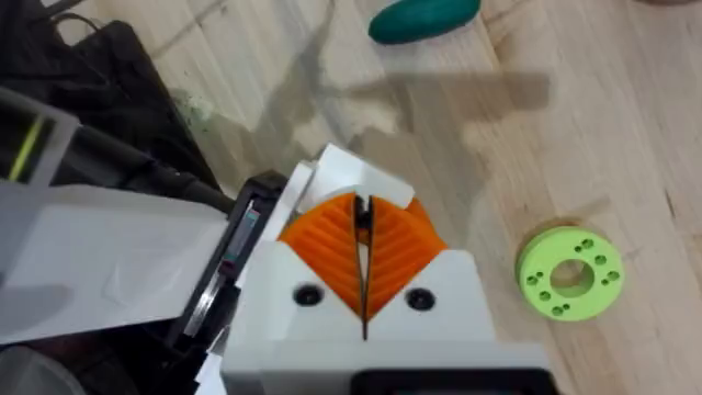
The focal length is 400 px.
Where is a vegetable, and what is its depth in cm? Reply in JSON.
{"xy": [422, 18], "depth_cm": 31.4}
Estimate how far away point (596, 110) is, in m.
0.336
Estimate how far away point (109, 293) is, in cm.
17.6
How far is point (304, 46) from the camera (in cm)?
35.8
